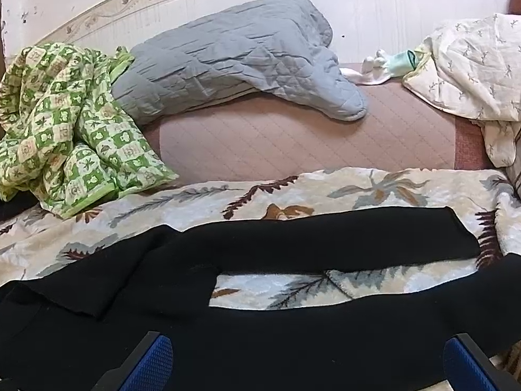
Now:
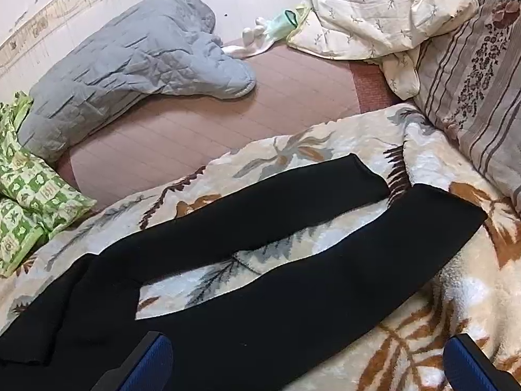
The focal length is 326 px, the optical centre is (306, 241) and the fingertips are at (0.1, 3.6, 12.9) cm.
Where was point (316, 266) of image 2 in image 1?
[409, 304]
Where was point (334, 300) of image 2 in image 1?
[426, 340]
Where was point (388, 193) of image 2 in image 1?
[478, 254]
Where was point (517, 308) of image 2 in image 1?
out of view
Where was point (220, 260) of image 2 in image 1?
[310, 273]
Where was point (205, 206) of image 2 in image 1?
[303, 218]
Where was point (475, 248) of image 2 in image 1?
out of view
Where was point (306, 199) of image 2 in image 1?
[404, 239]
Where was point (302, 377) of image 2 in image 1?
out of view
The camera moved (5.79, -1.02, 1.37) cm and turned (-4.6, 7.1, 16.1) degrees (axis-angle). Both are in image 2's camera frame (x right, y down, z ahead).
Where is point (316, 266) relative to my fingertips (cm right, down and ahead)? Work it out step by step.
In image 1: (409, 304)
Lens distortion: too large to triangulate
Estimated depth ~ 27.0 cm
Right of the camera = (x - centre x) * depth / focal length = (316 - 306) * 27.0 / 326 = 0.8 cm
Down from the camera = (y - centre y) * depth / focal length = (266 - 241) * 27.0 / 326 = 2.1 cm
Offset = (right, down, depth) - fingertips = (0.8, 2.1, 27.0) - (0.1, 3.6, 12.9) = (0.7, -1.5, 14.1) cm
Would closing now pinch that exact spot? no
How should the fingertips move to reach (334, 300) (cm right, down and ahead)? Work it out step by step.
In image 1: (426, 340)
Lens distortion: too large to triangulate
Estimated depth ~ 23.1 cm
Right of the camera ~ 2.1 cm
Down from the camera ~ 4.3 cm
Offset = (right, down, depth) - fingertips = (2.1, 4.3, 23.1) - (0.1, 3.6, 12.9) = (2.0, 0.7, 10.2) cm
Would closing now pinch that exact spot? no
